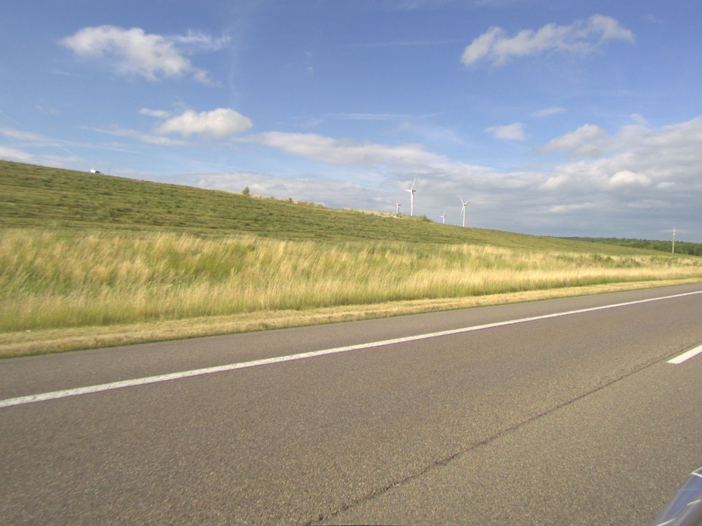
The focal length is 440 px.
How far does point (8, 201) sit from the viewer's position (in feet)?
105

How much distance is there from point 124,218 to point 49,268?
63.8 feet

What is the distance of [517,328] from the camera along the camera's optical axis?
31.6 ft

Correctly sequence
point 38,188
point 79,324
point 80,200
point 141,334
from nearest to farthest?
point 141,334 < point 79,324 < point 80,200 < point 38,188

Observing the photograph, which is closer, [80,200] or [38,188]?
[80,200]

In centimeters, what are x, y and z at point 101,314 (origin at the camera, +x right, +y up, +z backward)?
(-604, -120, -1062)

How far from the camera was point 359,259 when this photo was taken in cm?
3080

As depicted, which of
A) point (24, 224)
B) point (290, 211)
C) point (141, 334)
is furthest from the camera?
point (290, 211)

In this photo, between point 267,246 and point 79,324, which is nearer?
point 79,324

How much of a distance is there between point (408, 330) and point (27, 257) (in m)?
15.2

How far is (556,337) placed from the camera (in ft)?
27.7

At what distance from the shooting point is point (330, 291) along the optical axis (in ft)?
49.7

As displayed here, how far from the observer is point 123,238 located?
24041 millimetres

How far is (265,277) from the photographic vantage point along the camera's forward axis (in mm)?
19043

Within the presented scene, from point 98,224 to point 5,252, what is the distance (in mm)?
14406

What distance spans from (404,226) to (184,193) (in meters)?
35.2

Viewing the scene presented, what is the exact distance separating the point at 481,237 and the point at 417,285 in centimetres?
6304

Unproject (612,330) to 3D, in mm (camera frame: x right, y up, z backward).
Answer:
(5577, -1392, -9249)

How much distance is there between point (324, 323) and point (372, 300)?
18.0 feet

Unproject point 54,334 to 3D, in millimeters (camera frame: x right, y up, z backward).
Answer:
(-5964, -1388, -8856)

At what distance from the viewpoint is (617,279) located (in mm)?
31029

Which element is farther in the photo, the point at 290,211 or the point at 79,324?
the point at 290,211

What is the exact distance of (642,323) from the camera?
10344mm
